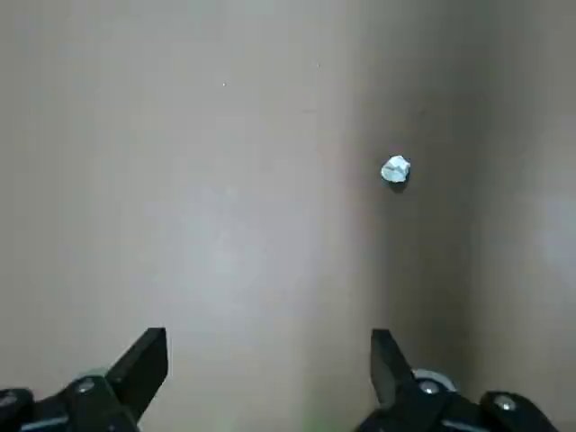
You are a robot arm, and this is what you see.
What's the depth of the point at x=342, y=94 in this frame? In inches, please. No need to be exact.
23 in
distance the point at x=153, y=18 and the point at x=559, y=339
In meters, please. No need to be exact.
0.90 m
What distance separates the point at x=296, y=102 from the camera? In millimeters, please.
583 mm
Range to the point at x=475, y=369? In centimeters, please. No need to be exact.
64 cm
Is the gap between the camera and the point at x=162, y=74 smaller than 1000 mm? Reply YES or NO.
YES
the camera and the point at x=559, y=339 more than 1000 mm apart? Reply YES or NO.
NO
